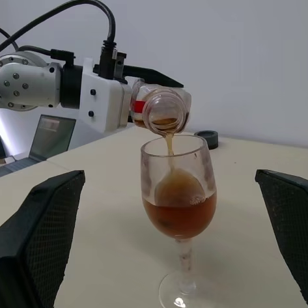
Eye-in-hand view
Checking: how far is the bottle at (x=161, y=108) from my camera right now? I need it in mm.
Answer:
236 mm
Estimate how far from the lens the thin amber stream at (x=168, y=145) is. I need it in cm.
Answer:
24.7 cm
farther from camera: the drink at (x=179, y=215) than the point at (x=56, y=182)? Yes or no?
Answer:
yes
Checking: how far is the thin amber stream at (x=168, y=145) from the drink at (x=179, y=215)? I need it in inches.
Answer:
2.6 in
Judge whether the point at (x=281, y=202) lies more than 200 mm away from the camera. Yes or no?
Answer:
no
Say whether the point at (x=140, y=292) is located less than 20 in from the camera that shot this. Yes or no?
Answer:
yes
